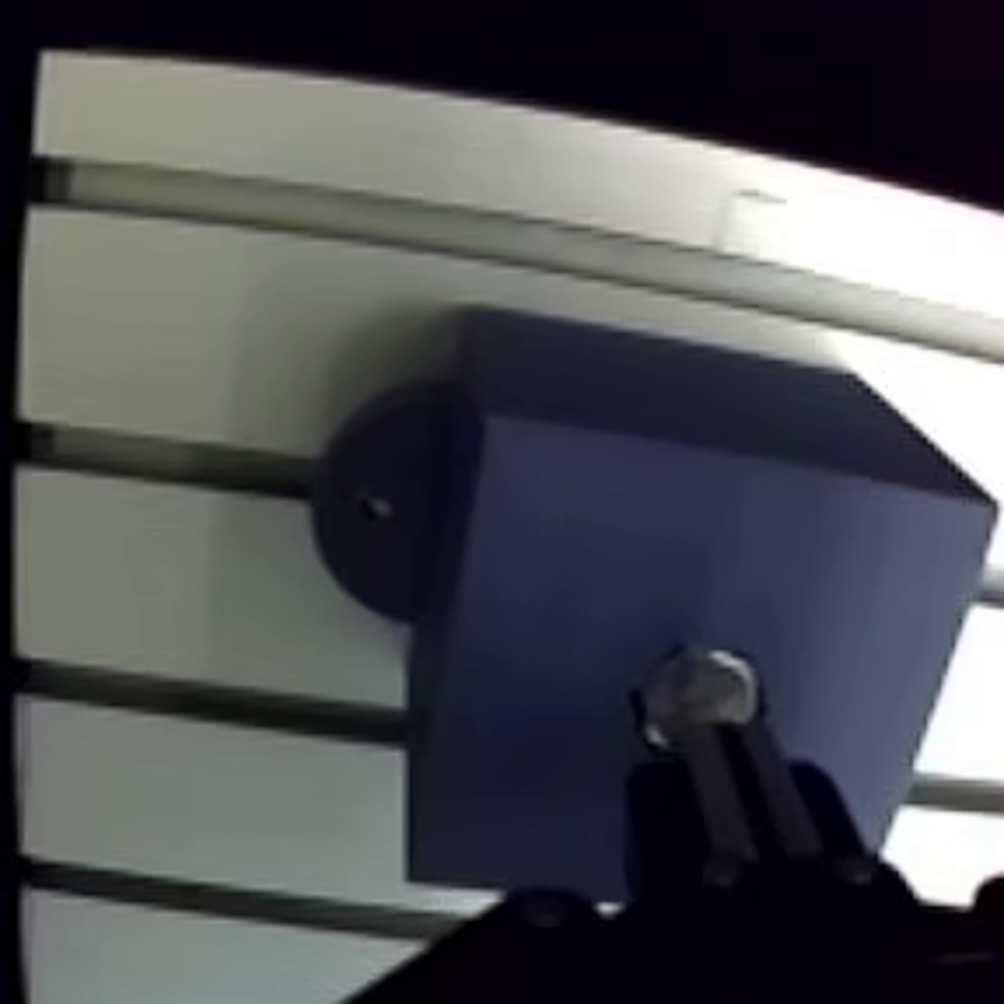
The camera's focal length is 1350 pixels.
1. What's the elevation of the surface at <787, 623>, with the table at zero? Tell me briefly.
Measured up from the table, the surface at <787, 623> is at 0.072 metres.
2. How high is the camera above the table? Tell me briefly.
The camera is 0.239 metres above the table.
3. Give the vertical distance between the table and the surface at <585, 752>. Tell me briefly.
The surface at <585, 752> is 0.072 metres above the table.
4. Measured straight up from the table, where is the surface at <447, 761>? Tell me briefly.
Relative to the table, the height of the surface at <447, 761> is 0.071 metres.
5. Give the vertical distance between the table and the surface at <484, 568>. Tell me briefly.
The surface at <484, 568> is 0.072 metres above the table.
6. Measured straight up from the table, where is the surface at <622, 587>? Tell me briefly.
Relative to the table, the height of the surface at <622, 587> is 0.072 metres.
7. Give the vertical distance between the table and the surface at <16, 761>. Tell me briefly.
Relative to the table, the height of the surface at <16, 761> is 0.000 metres.
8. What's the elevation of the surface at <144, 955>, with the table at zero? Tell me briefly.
Measured up from the table, the surface at <144, 955> is at 0.000 metres.
